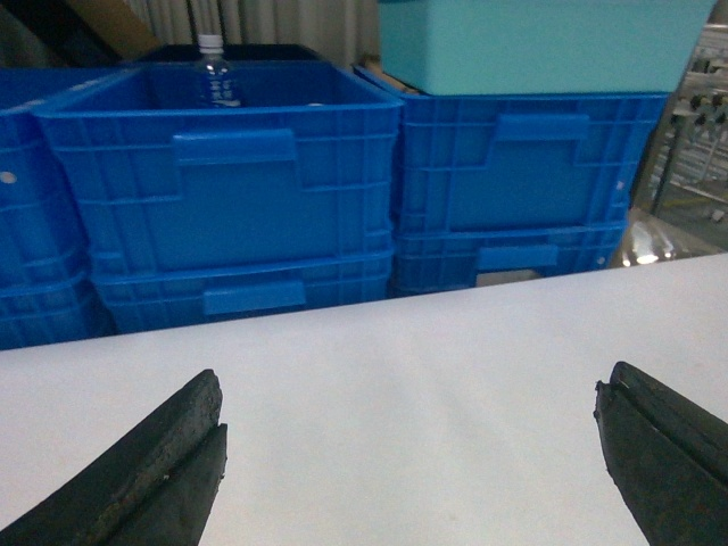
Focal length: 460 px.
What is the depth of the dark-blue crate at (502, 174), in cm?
52.5
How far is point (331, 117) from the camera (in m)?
0.417
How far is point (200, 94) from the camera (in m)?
0.687
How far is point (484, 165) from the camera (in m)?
0.516
